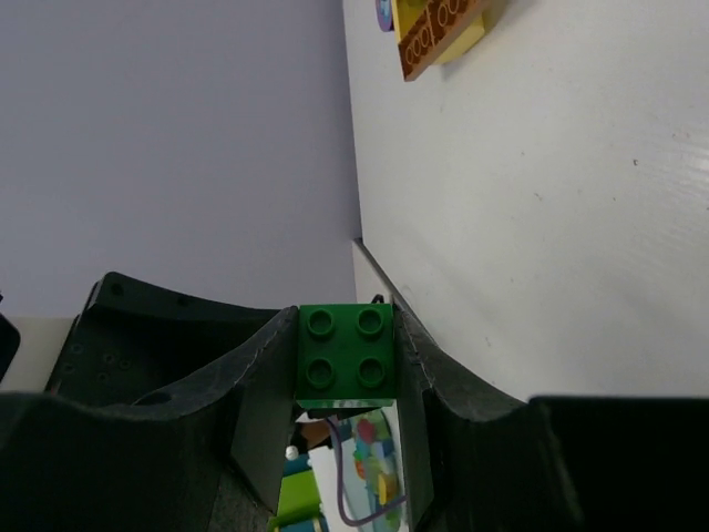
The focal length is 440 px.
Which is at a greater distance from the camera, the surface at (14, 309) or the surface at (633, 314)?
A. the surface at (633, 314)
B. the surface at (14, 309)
B.
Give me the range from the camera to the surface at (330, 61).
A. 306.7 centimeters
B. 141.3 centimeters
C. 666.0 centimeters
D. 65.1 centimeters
D.
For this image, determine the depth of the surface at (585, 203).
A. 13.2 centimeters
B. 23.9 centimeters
B.
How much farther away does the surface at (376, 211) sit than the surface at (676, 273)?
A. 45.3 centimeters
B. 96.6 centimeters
A.
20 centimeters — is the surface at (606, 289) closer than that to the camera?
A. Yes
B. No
B.
